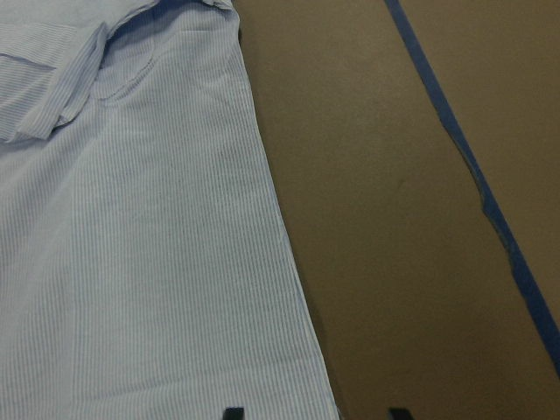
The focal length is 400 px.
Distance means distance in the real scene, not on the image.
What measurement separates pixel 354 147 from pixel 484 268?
111 mm

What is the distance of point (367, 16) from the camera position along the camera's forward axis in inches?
12.54

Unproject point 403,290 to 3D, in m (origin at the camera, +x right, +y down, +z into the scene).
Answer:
(0.072, 0.049, 0.239)

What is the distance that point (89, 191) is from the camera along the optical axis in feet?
1.014

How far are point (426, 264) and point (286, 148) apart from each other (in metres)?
0.124

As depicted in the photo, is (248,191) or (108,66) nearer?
(248,191)

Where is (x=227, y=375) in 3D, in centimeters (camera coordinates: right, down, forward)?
(-3.2, 10.0, 24.1)

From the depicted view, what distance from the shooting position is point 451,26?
0.297 meters

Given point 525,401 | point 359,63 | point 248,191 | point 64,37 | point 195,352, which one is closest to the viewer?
point 525,401

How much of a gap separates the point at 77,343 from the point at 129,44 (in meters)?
0.257

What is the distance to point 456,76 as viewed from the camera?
28.2 centimetres

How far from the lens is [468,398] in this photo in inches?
8.34

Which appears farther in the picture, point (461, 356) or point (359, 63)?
point (359, 63)

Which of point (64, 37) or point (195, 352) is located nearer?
point (195, 352)

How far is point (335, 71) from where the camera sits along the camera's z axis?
0.306m

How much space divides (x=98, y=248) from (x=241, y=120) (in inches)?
5.52

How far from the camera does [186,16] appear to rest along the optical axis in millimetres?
356

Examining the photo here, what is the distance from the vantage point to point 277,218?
0.891ft

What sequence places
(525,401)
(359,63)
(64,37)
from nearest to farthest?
1. (525,401)
2. (359,63)
3. (64,37)

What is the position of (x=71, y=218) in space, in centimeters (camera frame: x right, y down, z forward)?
(-15.7, 0.7, 30.3)

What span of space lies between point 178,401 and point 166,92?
0.231 metres

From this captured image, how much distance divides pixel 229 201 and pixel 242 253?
0.040 meters

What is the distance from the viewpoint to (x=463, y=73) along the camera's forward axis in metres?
0.282
